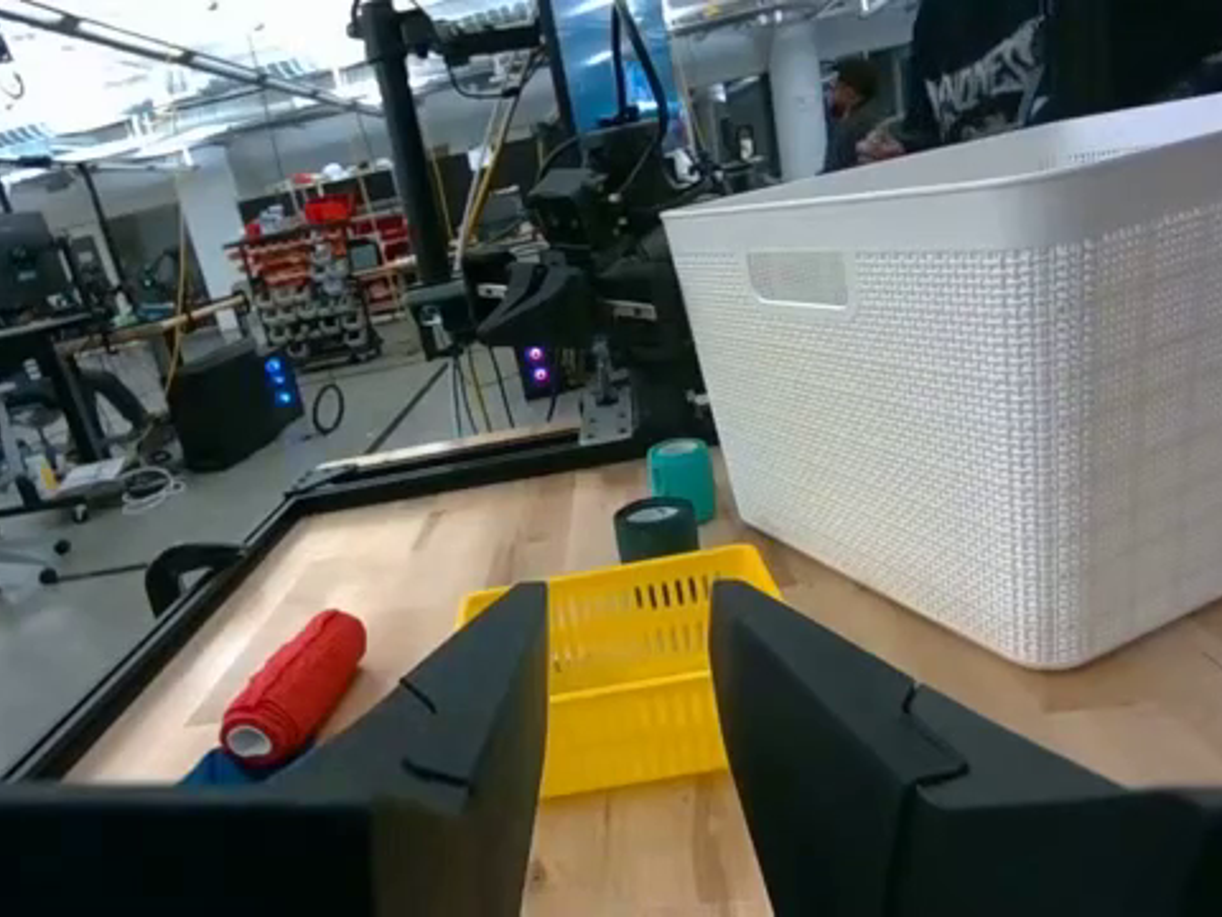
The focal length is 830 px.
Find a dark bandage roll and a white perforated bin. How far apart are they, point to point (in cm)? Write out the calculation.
Dark bandage roll: pixel (655, 523), depth ≈ 48.2 cm
White perforated bin: pixel (1027, 322), depth ≈ 29.4 cm
Difference in the image plane ≈ 14.0 cm
Depth difference = 48.2 - 29.4 = 18.8 cm
Total distance = √(difference in the image plane² + depth difference²) = √(14.0² + 18.8²) = 23.4 cm
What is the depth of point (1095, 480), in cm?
31.0
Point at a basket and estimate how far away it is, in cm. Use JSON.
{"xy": [632, 734], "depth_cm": 33.6}
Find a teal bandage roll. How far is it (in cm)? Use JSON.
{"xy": [678, 459], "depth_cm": 59.3}
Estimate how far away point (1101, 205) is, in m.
0.27
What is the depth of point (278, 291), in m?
4.94
